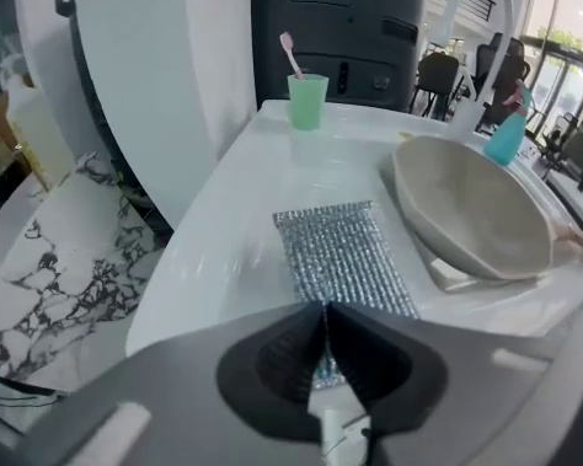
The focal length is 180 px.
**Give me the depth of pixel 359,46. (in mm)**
312

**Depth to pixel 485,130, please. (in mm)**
1280

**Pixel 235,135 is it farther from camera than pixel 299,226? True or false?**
True.

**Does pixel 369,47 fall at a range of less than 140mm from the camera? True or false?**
False.

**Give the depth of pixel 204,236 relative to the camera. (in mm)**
168

